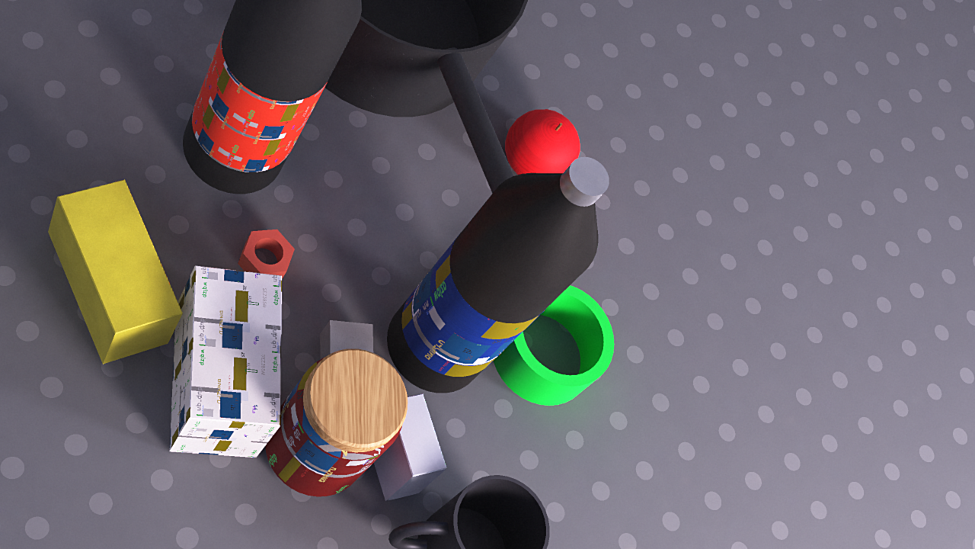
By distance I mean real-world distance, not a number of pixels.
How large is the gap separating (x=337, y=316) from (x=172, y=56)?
0.898ft

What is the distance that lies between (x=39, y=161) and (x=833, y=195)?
0.784 m

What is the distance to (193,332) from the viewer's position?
3.585 ft

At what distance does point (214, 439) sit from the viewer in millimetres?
1108

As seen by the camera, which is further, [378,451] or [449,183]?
[449,183]

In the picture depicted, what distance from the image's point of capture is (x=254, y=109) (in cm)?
112.6

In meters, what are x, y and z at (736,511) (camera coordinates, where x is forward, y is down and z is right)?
(1.298, 0.210, 0.221)

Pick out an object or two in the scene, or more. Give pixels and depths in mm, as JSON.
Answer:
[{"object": "bottle", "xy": [498, 276], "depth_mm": 1054}]

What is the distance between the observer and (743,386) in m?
1.357

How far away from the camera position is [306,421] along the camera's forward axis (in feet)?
3.502

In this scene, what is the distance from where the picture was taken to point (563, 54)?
1443mm

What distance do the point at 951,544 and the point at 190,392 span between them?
738 millimetres

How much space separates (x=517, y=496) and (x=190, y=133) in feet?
1.327

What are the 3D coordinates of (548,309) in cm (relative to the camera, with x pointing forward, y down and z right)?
(129.7, 3.1, 5.4)

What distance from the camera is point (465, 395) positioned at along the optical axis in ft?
4.084

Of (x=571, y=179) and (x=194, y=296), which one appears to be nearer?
(x=571, y=179)

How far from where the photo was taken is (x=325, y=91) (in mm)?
1321
